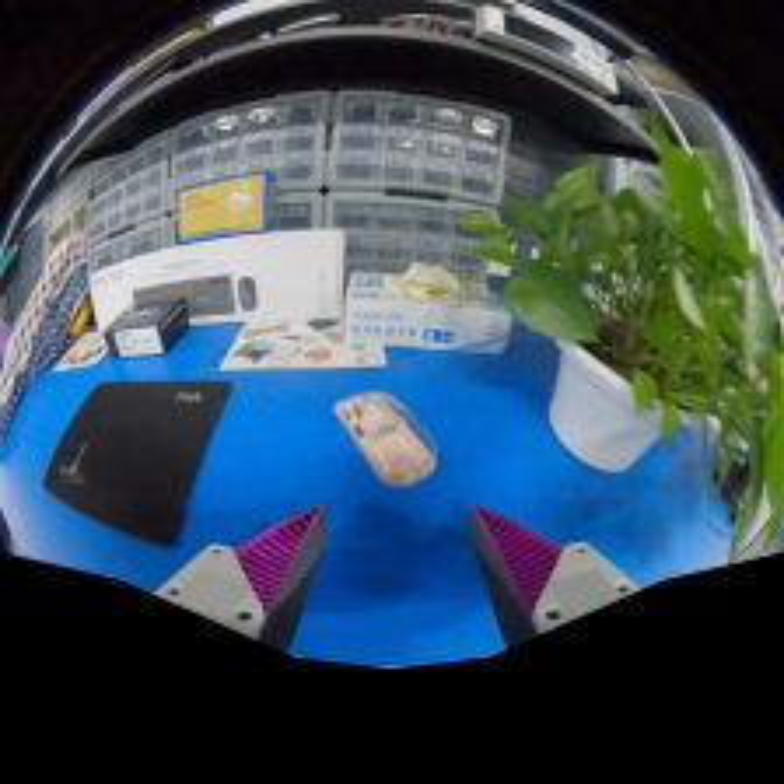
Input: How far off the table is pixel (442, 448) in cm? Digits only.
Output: 0.0
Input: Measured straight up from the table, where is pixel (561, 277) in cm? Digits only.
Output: 16.0
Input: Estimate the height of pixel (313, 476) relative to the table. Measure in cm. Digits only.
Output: 0.0
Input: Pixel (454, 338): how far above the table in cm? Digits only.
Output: 2.0
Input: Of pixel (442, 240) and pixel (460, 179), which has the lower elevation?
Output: pixel (442, 240)
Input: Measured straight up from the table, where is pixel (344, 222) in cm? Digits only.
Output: 14.8
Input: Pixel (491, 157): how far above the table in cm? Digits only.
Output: 29.1
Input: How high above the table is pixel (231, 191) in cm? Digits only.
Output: 21.5
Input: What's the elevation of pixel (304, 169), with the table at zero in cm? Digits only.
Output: 23.8
